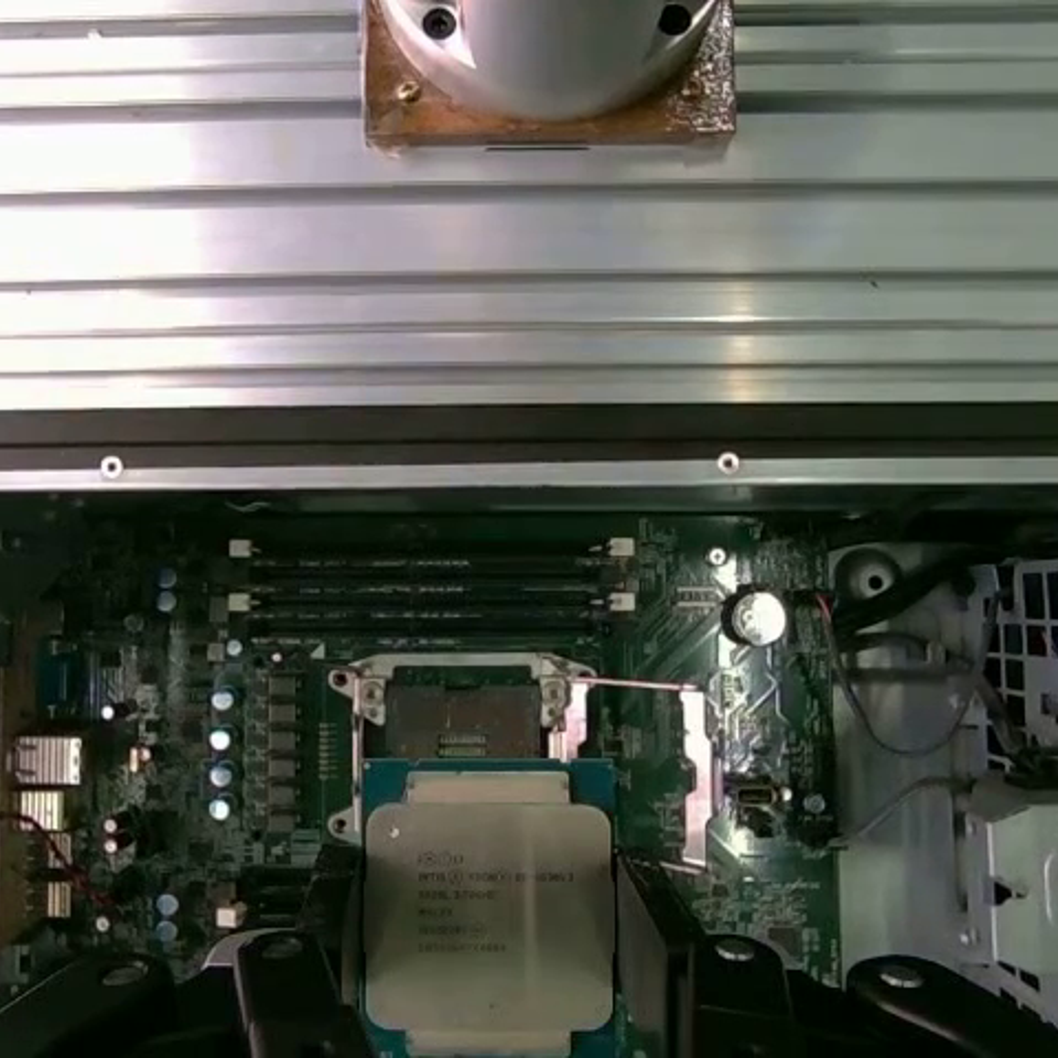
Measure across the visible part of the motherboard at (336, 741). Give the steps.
Real size: about 30.3 cm
Edge pixels: (18, 738), (832, 746)
Apparent size = sqrt((832 - 18)^2 + (746 - 738)^2) = 814 px
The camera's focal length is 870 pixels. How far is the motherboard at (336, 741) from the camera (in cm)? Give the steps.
Distance = focal length * real size / apparent size = 870 * 30.3 / 814 = 32.4 cm
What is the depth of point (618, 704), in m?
0.34
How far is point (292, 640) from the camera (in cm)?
34.0
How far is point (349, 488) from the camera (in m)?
0.19
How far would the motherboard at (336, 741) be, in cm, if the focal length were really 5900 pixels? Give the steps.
Distance = focal length * real size / apparent size = 5900 * 30.3 / 814 = 219.6 cm
